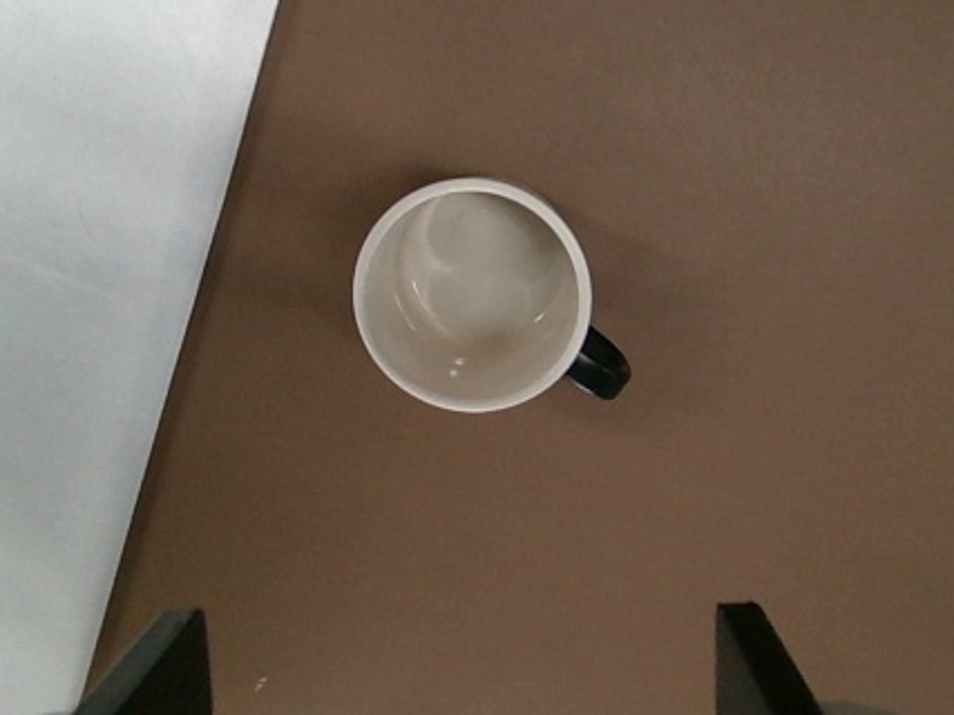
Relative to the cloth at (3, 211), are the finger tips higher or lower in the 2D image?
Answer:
Lower.
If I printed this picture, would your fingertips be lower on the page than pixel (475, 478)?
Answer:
Yes.
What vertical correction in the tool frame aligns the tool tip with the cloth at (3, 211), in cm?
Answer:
7.4 cm up.
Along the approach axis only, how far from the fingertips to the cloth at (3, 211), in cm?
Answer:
27.4 cm.
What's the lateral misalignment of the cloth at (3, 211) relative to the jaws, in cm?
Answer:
24.3 cm to the left.
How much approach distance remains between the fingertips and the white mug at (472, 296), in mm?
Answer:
267 mm.
